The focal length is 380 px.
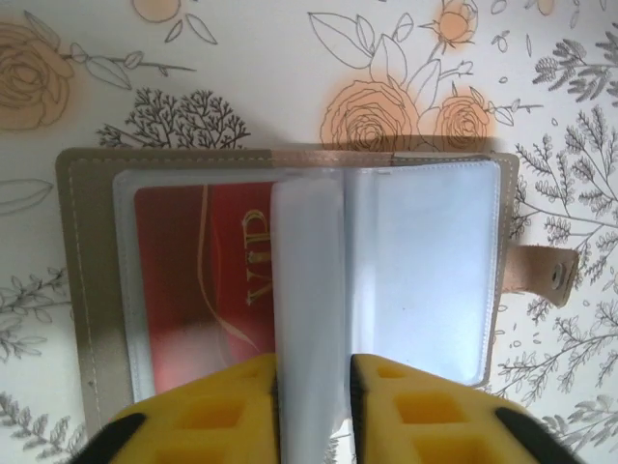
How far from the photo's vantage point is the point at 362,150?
0.13 metres

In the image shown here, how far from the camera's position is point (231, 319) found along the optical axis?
11.5cm

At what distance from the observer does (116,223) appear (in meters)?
0.10

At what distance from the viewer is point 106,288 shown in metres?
0.10

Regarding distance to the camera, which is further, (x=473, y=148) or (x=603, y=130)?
(x=603, y=130)

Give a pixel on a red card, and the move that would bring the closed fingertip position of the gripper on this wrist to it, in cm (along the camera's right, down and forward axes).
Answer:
[193,280], offset (-3.6, -2.0, 1.5)

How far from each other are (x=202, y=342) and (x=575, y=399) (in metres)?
0.21

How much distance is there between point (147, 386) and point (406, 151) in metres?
0.12

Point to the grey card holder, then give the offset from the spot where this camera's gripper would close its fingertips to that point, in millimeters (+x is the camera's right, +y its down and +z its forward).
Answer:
[92, 319], offset (-63, -10, 9)

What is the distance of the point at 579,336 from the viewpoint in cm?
19.9

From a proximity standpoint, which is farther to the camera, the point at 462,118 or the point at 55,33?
the point at 462,118

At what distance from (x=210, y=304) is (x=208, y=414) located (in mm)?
45

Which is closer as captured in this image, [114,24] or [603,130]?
[114,24]

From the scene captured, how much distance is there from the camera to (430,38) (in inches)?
5.40

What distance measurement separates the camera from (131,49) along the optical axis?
103 mm

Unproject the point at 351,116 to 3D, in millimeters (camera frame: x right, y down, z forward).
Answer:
(13, -40, 131)

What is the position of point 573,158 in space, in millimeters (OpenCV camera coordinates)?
(123, -35, 175)

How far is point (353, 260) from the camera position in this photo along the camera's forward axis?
0.12 metres

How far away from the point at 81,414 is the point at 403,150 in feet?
0.45

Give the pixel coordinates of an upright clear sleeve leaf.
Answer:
(306, 291)
